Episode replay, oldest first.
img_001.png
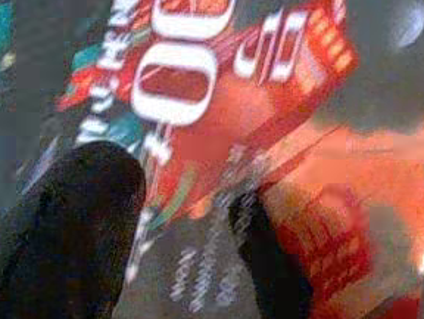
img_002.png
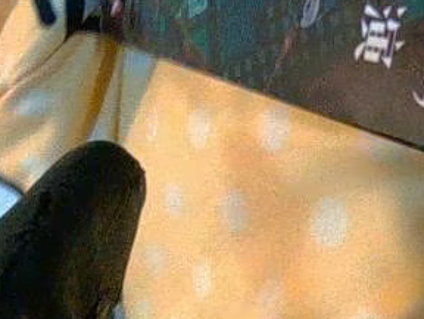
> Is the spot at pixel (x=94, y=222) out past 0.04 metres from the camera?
Yes.
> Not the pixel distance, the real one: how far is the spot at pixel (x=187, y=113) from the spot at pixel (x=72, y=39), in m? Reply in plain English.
Around 0.052 metres.
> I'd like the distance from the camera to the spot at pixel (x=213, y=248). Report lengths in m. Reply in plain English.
Roughly 0.151 metres from the viewpoint.
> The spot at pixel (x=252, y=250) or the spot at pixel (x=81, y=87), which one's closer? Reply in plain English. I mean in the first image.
The spot at pixel (x=252, y=250) is closer to the camera.
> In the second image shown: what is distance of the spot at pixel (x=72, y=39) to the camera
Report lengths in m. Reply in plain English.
That's 0.189 metres.
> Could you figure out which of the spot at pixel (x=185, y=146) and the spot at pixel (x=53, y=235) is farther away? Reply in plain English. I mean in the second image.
That's the spot at pixel (x=185, y=146).
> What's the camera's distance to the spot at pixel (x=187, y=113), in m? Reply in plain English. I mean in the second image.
Somewhere near 0.160 metres.
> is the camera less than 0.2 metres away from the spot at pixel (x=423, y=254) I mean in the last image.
Yes.
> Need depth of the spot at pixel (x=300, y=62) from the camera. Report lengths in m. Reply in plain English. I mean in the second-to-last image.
Depth: 0.108 metres.
